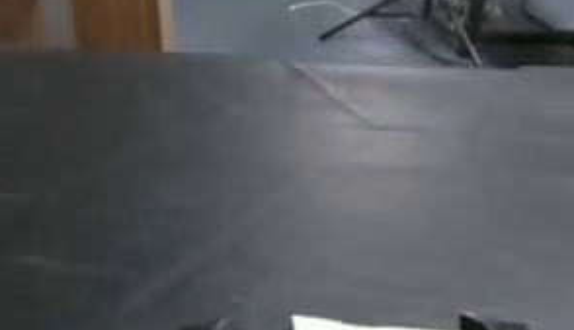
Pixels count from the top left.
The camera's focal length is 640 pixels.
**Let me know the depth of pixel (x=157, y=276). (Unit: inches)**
9.6

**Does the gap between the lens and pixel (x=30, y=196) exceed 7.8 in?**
yes

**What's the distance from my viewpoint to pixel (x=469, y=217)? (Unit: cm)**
28.2

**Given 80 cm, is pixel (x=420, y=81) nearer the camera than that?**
yes

